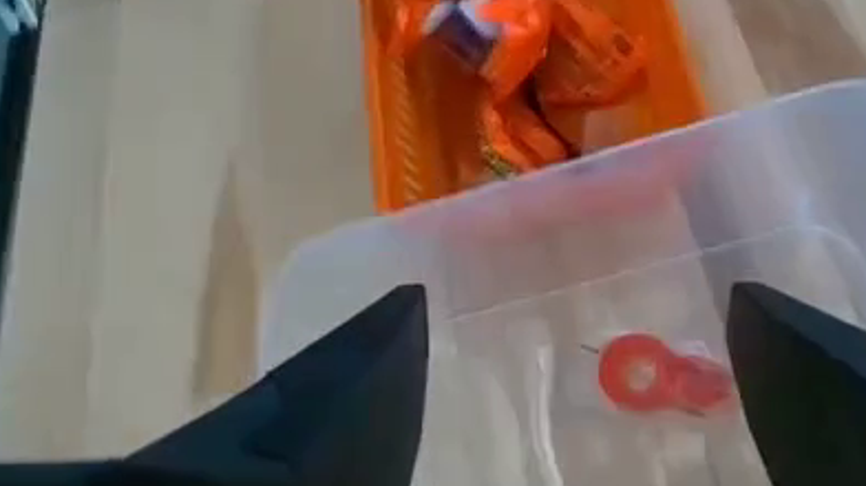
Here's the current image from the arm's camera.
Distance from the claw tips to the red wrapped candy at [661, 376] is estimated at 5.8 inches.
